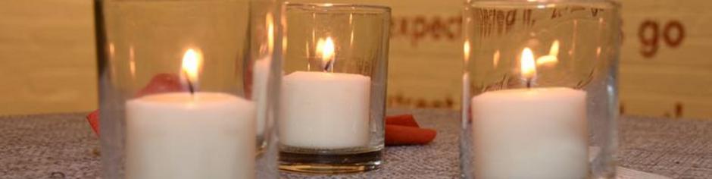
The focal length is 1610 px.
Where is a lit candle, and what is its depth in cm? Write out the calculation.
Position in the image: (325, 106)
Edges: (316, 148), (332, 40)
Apparent size = √((332 - 316)² + (148 - 40)²) = 109 px
Physical size ≈ 5.1 cm
Distance = focal length · physical size / apparent size = 1610 · 5.1 / 109 = 75.3 cm
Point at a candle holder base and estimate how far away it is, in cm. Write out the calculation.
Position in the image: (330, 162)
Edges: (279, 163), (382, 161)
Apparent size = √((382 - 279)² + (163 - 161)²) = 103 px
Physical size ≈ 4.7 cm
Distance = focal length · physical size / apparent size = 1610 · 4.7 / 103 = 73.5 cm
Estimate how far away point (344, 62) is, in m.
0.761
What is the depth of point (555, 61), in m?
0.686
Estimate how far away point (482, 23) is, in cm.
68.2
